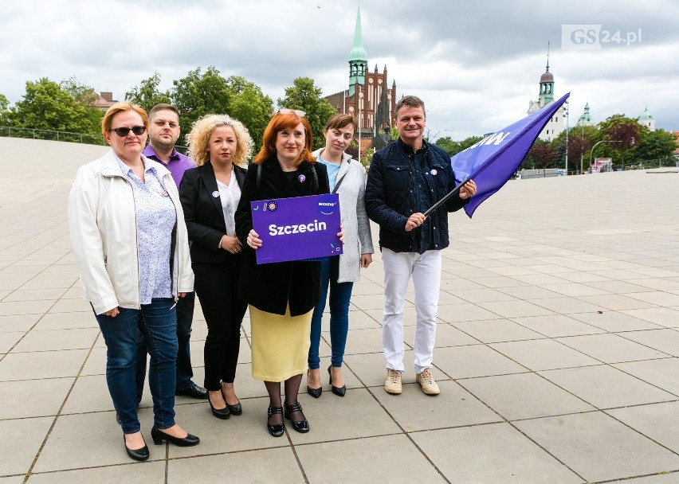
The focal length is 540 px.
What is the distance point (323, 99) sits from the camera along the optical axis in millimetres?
61375

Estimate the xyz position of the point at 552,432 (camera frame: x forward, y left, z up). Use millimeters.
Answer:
(3334, -1313, -1176)

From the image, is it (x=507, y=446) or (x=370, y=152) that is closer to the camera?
(x=507, y=446)

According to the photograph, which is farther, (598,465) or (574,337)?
(574,337)

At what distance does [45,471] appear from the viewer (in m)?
2.85

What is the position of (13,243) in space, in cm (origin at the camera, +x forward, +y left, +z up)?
(1123, 677, -2)

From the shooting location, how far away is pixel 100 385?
13.2 ft

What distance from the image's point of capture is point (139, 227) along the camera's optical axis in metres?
2.91

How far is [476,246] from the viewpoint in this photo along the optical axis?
11586 millimetres

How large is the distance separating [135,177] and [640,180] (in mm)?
35639

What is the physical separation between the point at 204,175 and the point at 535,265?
706 cm

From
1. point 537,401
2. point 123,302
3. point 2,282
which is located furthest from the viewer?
point 2,282

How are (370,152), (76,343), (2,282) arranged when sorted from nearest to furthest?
(76,343), (2,282), (370,152)

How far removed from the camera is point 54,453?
9.97 ft

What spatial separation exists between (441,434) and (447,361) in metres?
1.32

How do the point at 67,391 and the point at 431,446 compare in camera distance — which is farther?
the point at 67,391

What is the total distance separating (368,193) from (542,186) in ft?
101

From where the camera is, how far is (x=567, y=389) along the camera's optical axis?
3975 millimetres

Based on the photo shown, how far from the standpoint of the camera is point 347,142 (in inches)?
151

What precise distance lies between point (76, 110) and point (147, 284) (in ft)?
223

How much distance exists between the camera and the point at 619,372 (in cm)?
429

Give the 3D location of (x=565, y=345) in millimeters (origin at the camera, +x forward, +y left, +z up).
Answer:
(4945, -2065, -950)

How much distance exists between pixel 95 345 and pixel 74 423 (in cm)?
157
